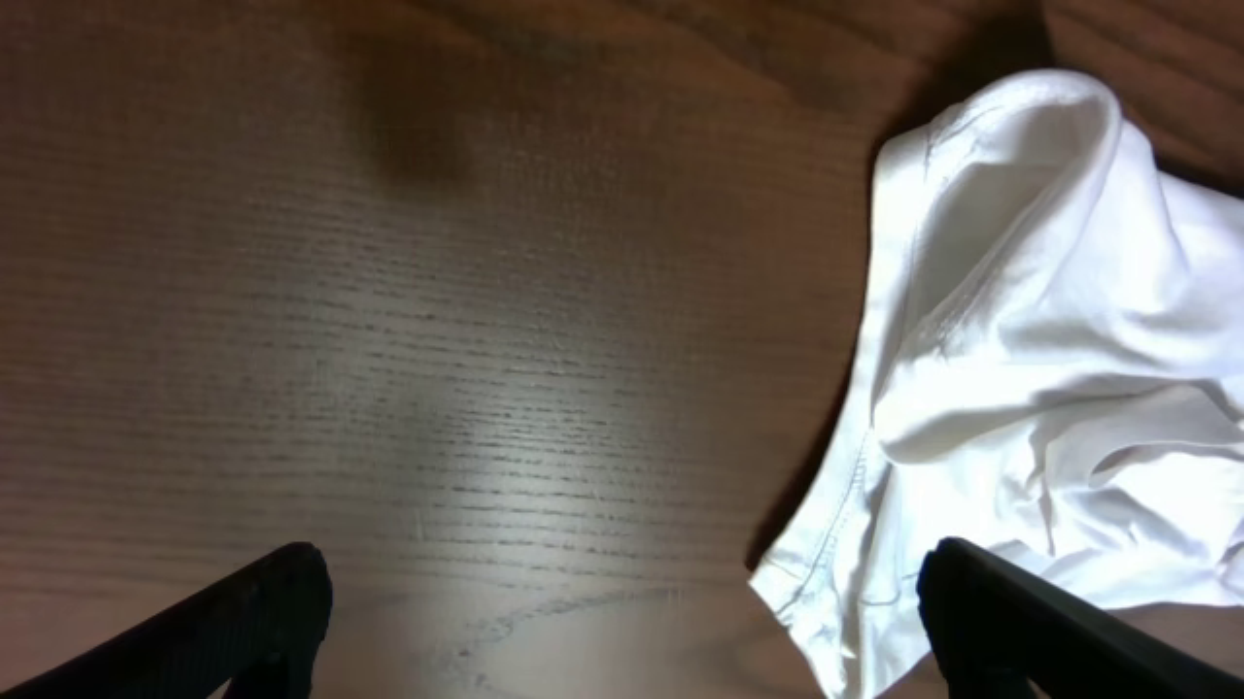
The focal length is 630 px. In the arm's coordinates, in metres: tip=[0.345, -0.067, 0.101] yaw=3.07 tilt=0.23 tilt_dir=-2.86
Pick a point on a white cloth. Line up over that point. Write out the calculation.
White cloth: pixel (1038, 437)
Where the gripper would land: (545, 329)
Offset right in the picture ≈ 0.178 m
Offset up in the picture ≈ -0.047 m
Picture right, in the arm's axes = (cos(yaw), sin(yaw)) = (cos(3.07), sin(3.07)) = (-0.997, 0.072)
Picture up, in the arm's axes = (-sin(yaw), cos(yaw)) = (-0.072, -0.997)
Move = offset right · picture right + offset up · picture up = 0.178 · (-0.997, 0.072) + (-0.047) · (-0.072, -0.997) = (-0.174, 0.060) m
Target = tip + move = (0.345, -0.067) + (-0.174, 0.060) = (0.171, -0.007) m
Distance to move = √((-0.174)² + 0.060²) = 0.184 m
Lined up before moving (within 0.02 m)? 0.184 ≥ 0.02, so no
